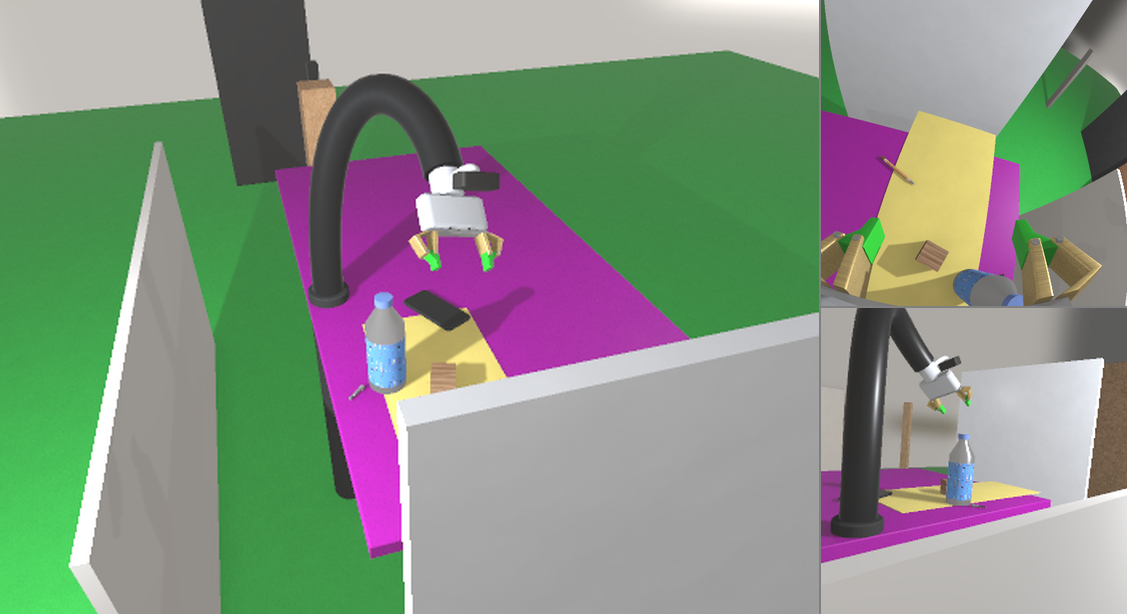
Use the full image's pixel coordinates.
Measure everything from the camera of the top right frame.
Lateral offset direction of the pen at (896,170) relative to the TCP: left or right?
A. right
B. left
B

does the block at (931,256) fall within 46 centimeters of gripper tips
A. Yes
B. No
A

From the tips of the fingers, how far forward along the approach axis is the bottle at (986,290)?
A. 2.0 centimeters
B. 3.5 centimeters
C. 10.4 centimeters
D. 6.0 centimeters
B

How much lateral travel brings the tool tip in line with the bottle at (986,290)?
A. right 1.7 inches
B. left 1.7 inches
A

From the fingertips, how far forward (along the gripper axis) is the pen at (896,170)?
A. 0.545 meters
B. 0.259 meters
B

